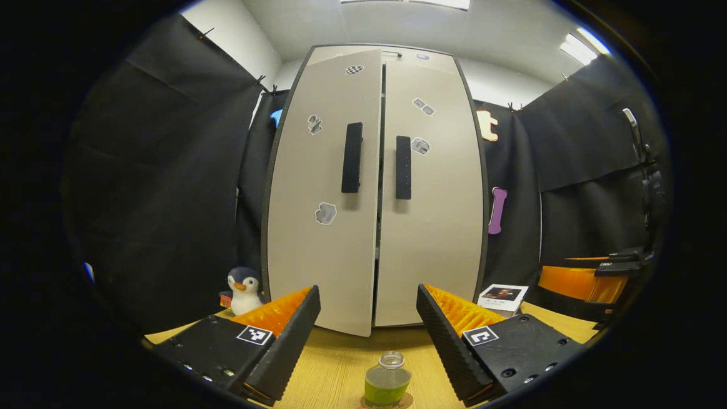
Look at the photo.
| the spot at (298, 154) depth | 41.4 centimeters. |
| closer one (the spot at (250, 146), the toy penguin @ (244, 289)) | The toy penguin @ (244, 289). |
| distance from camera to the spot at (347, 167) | 36.5 centimeters. |
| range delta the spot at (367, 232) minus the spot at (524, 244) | -60.8 centimeters. |
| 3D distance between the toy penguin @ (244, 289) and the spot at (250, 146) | 103.4 centimeters. |
